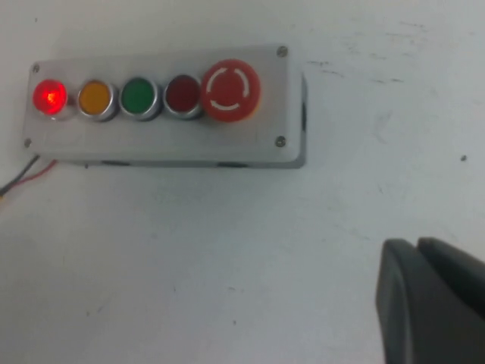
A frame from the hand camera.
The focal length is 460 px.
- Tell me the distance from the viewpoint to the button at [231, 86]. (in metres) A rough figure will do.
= 0.28
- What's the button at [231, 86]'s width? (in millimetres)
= 37
